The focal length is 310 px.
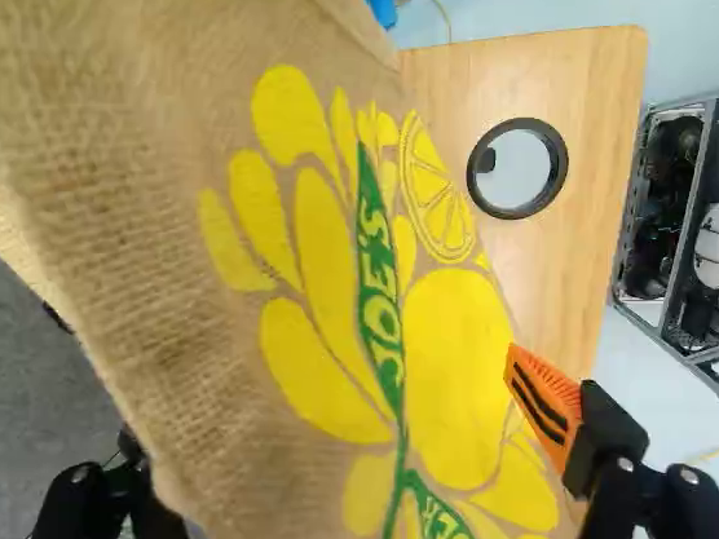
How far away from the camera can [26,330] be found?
1.187 ft

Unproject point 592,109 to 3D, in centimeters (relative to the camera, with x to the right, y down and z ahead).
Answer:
(21.1, -14.5, 27.0)

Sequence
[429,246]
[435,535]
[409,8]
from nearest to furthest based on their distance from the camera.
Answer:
[435,535], [429,246], [409,8]

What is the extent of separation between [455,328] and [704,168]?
0.73 metres

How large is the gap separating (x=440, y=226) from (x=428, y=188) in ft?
0.10

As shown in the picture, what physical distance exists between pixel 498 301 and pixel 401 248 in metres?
0.14

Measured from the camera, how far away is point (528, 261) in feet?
1.06

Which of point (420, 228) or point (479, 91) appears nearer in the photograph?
point (420, 228)

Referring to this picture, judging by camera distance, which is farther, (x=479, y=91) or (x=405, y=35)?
(x=405, y=35)

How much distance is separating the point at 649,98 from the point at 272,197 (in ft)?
3.86

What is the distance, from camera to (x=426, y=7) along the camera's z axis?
873 mm

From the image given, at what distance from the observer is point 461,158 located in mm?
309

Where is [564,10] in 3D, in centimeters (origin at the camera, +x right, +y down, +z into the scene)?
(54.3, -68.7, 80.3)

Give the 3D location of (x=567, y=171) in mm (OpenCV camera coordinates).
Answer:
(200, -94, 289)

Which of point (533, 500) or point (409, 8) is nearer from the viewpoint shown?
point (533, 500)

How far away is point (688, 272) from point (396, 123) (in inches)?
30.94

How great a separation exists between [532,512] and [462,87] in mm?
369

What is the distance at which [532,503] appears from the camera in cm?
22.8

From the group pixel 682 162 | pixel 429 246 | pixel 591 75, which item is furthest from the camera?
pixel 682 162

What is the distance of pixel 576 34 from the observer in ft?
0.85

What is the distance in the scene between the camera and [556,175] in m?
0.29

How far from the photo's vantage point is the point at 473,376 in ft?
0.83

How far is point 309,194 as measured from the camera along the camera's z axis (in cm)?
12.0
